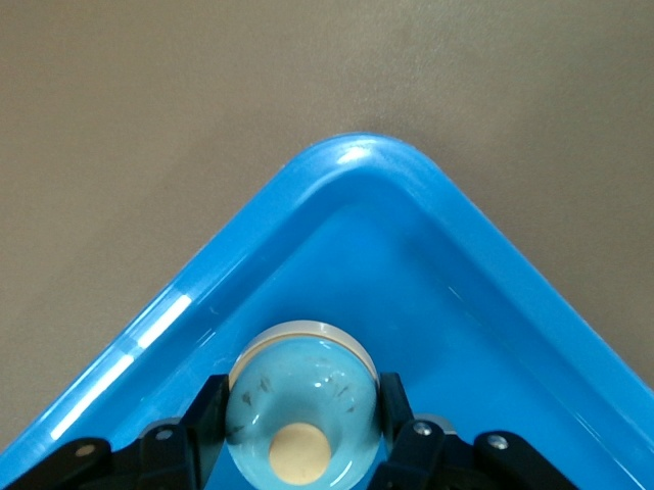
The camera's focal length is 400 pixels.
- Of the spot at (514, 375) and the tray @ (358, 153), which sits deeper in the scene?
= spot at (514, 375)
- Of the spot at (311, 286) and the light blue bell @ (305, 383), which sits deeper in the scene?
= spot at (311, 286)
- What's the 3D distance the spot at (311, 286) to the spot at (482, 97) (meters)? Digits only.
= 0.110
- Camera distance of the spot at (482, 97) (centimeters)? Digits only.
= 16.8
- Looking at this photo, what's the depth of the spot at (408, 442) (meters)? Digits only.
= 0.106
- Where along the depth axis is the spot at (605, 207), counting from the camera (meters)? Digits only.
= 0.171
